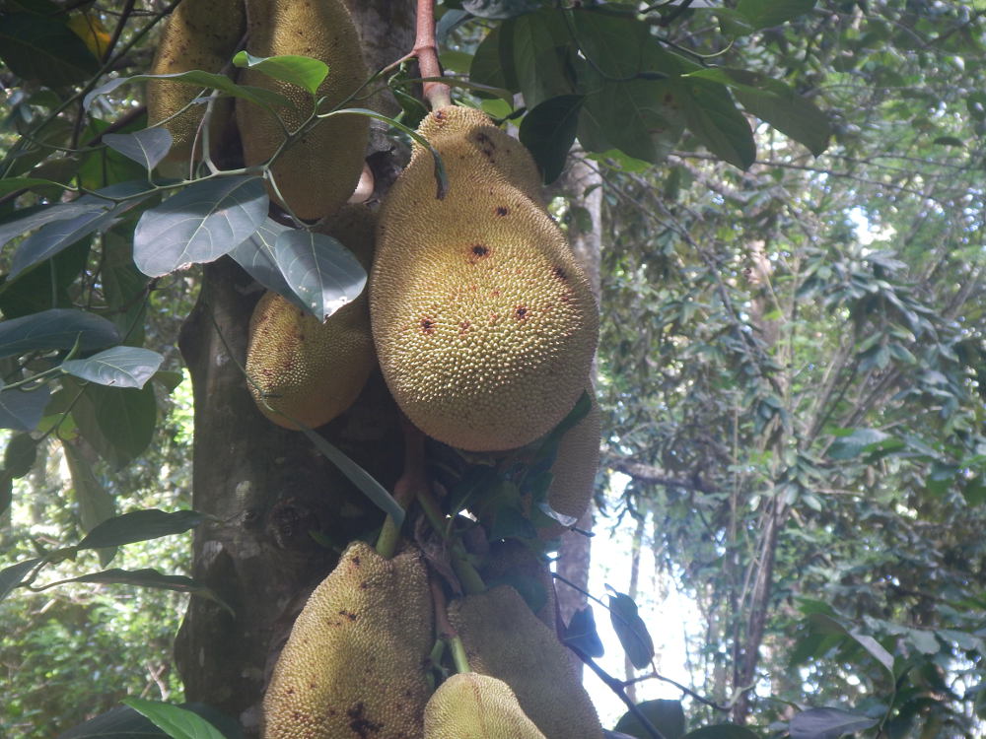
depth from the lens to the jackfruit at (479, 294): 145.8 centimeters
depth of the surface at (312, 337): 156.9 centimeters
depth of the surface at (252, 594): 161.6 centimeters
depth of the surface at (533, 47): 183.5 centimeters
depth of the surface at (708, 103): 184.6 centimeters
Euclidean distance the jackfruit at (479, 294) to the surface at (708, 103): 59.0 centimeters
